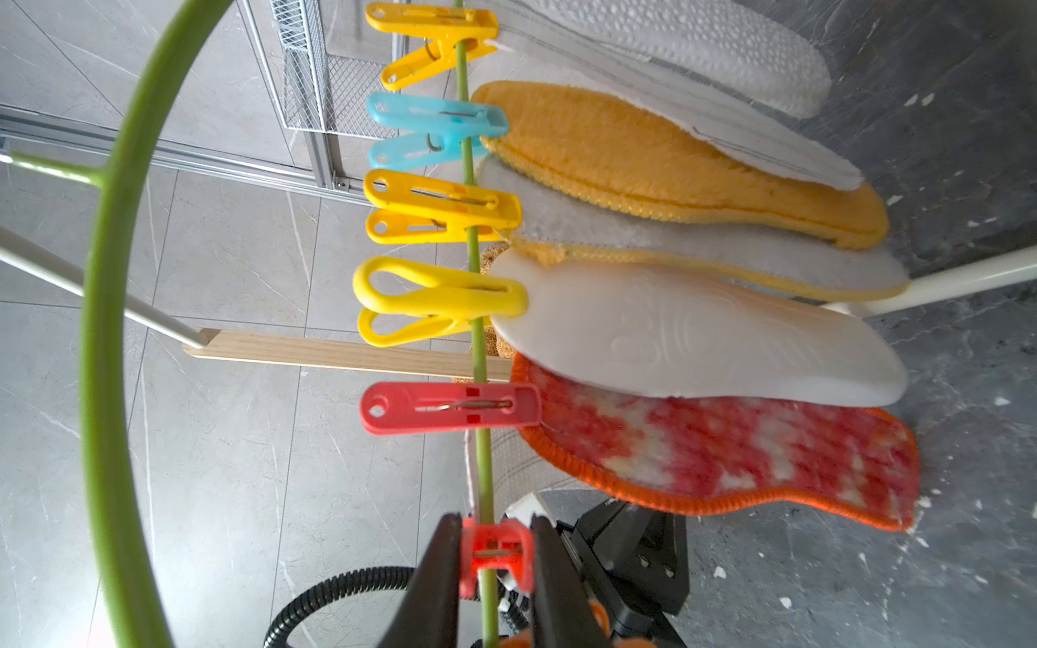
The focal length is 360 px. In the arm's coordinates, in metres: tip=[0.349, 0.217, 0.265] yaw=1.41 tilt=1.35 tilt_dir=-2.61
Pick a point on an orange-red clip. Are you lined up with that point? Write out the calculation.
Orange-red clip: at (497, 552)
Going straight down, the gripper lands at: (1018, 516)
Offset right in the picture ~ -0.005 m
Offset up in the picture ~ -0.006 m
Picture right, in the arm's axes = (cos(yaw), sin(yaw)) = (cos(1.41), sin(1.41)) = (0.160, 0.987)
Picture up, in the arm's axes = (-sin(yaw), cos(yaw)) = (-0.987, 0.160)
Move = offset right * picture right + offset up * picture up = -0.005 * (0.160, 0.987) + (-0.006) * (-0.987, 0.160) = (0.005, -0.006) m
Goal = tip + move = (0.349, 0.217) + (0.005, -0.006) = (0.354, 0.211) m
Length of the move = sqrt(0.005**2 + (-0.006)**2) = 0.008 m
Lined up (within 0.02 m)? 0.008 < 0.02, so yes
